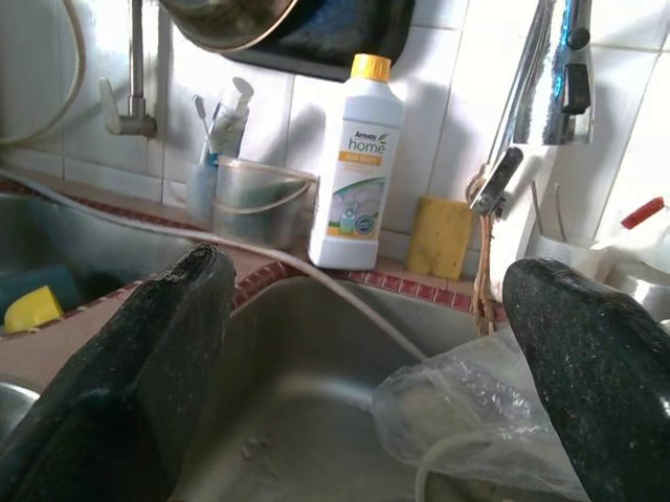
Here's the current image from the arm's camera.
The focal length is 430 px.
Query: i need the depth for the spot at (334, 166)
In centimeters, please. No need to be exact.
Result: 43 cm
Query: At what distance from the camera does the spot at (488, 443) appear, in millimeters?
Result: 323 mm
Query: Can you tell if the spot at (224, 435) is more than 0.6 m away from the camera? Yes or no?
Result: no
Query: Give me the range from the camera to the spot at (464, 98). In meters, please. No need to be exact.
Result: 0.47 m
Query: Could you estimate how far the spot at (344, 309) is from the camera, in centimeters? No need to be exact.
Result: 46 cm
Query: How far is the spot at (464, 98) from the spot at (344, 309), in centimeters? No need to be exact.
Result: 27 cm
